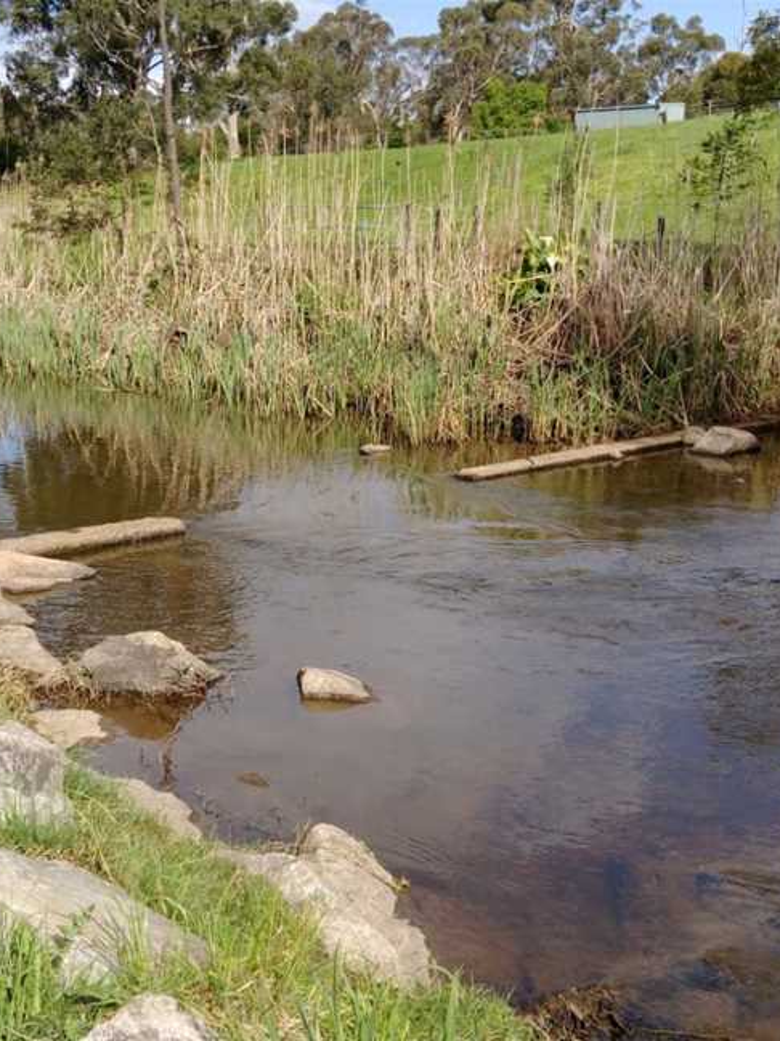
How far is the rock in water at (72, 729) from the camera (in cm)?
570.7
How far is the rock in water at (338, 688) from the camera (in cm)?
626.2
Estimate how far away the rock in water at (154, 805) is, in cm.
450.0
